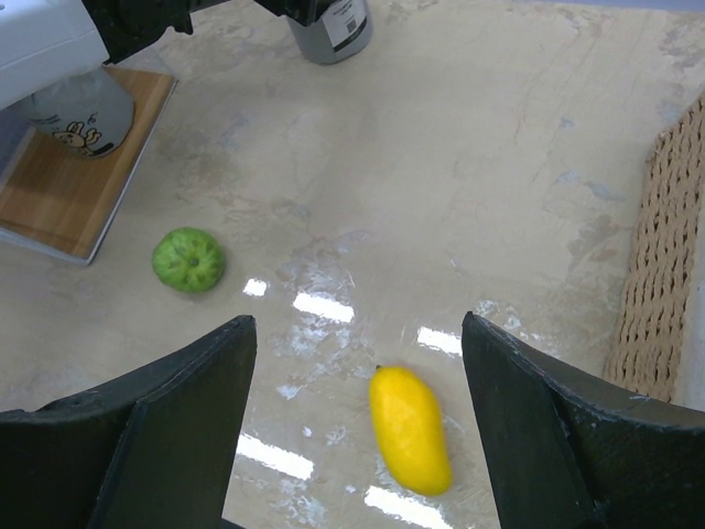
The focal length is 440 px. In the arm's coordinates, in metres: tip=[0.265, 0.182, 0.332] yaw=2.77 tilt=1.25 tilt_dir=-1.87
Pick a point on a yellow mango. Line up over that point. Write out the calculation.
Yellow mango: at (408, 421)
Spot straight below the gripper: (418, 393)
Error right in the picture ≈ -0.010 m
Error up in the picture ≈ -0.025 m
Picture right, in the arm's axes = (cos(yaw), sin(yaw)) = (cos(2.77), sin(2.77)) = (-0.932, 0.363)
Picture up, in the arm's axes = (-sin(yaw), cos(yaw)) = (-0.363, -0.932)
Move = error right · picture right + error up · picture up = -0.010 · (-0.932, 0.363) + (-0.025) · (-0.363, -0.932) = (0.018, 0.020) m
New position = tip + move = (0.265, 0.182) + (0.018, 0.020) = (0.283, 0.202) m
Length of the move = √(0.018² + 0.020²) = 0.027 m
Lined up to begin with (within 0.02 m)? 0.027 ≥ 0.02, so no
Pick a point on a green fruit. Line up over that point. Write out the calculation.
Green fruit: at (190, 258)
Spot straight below the gripper: (418, 393)
Error right in the picture ≈ -0.238 m
Error up in the picture ≈ 0.143 m
Picture right, in the arm's axes = (cos(yaw), sin(yaw)) = (cos(2.77), sin(2.77)) = (-0.932, 0.363)
Picture up, in the arm's axes = (-sin(yaw), cos(yaw)) = (-0.363, -0.932)
Move = error right · picture right + error up · picture up = -0.238 · (-0.932, 0.363) + 0.143 · (-0.363, -0.932) = (0.170, -0.220) m
New position = tip + move = (0.265, 0.182) + (0.170, -0.220) = (0.435, -0.038) m
Length of the move = √(0.170² + (-0.220)²) = 0.278 m
Lined up to begin with (within 0.02 m)? 0.278 ≥ 0.02, so no
